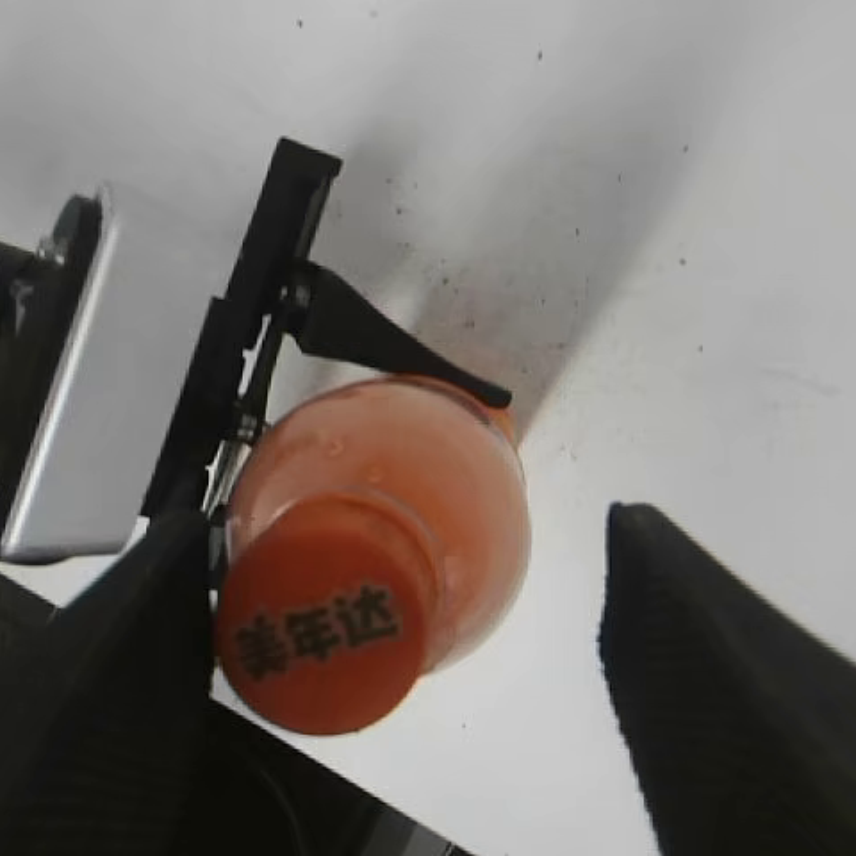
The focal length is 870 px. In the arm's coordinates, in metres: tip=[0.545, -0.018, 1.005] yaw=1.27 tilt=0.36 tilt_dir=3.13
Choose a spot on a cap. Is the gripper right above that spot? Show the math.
Cap: pixel (320, 625)
Where the gripper would land: (413, 578)
Gap right in the picture ≈ -0.011 m
Gap up in the picture ≈ -0.003 m
Picture right, in the arm's axes = (cos(yaw), sin(yaw)) = (cos(1.27), sin(1.27)) = (0.296, 0.955)
Picture up, in the arm's axes = (-sin(yaw), cos(yaw)) = (-0.955, 0.296)
Move = gap right × picture right + gap up × picture up = -0.011 × (0.296, 0.955) + (-0.003) × (-0.955, 0.296) = (0.000, -0.011) m
New position = tip + move = (0.545, -0.018) + (0.000, -0.011) = (0.545, -0.029) m
Length of the move = √(0.000² + (-0.011)²) = 0.011 m
Lined up (within 0.02 m)? 0.011 < 0.02, so yes
